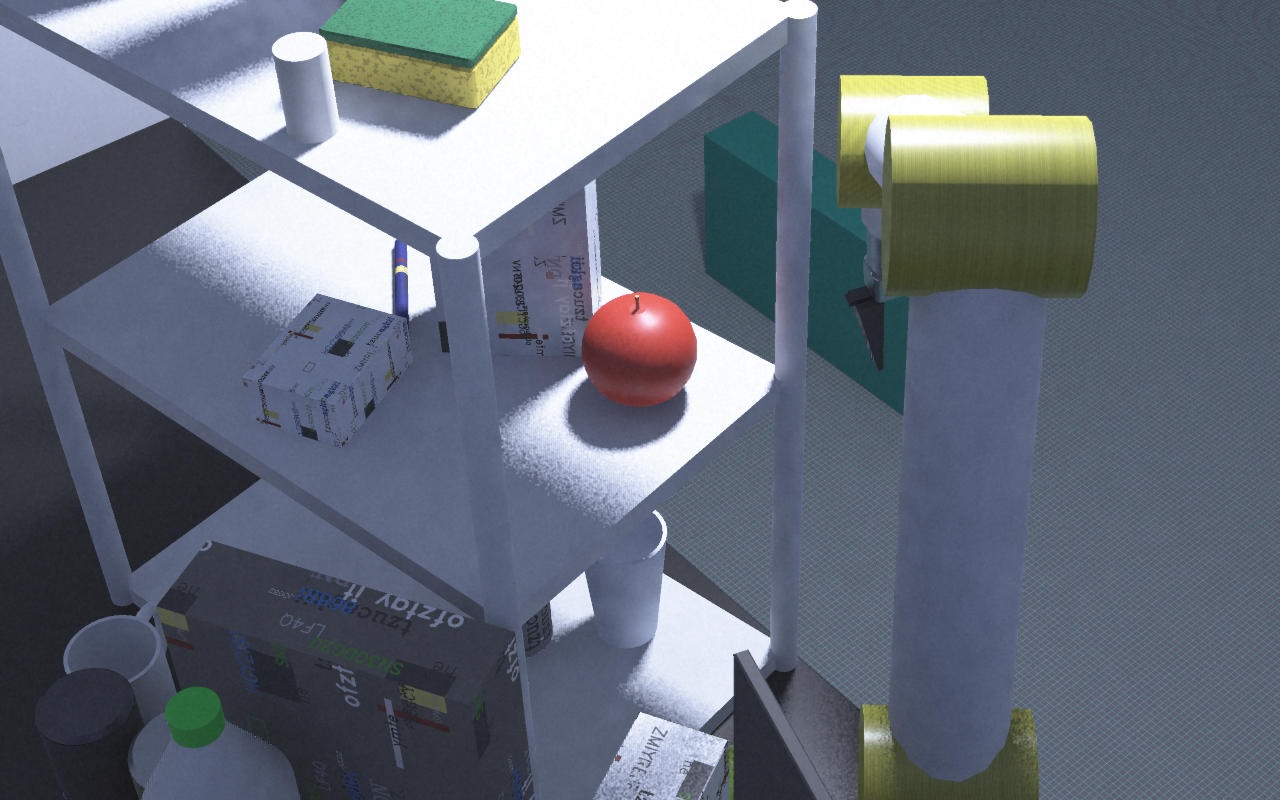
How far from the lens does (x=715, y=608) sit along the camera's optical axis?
4.916ft

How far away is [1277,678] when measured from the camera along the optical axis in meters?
2.56

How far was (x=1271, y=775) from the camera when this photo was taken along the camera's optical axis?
245.0 cm

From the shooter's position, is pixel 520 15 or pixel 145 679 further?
pixel 145 679

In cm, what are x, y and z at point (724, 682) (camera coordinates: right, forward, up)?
(6.2, 144.5, -20.8)

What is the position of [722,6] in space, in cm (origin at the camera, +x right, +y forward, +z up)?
(4.7, 110.4, 22.2)

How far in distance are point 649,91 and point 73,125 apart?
110.8 centimetres

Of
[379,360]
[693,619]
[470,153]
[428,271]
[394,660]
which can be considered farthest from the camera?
[693,619]

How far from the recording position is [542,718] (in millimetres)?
1426

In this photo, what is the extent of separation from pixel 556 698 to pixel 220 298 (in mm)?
378

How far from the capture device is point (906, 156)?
968 mm

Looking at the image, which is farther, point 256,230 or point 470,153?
point 256,230

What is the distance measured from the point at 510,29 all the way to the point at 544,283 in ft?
0.81

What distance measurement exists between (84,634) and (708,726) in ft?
1.50

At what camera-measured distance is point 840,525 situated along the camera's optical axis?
2.79 meters

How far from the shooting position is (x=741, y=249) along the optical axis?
310.3cm

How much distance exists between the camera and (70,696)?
4.335 feet
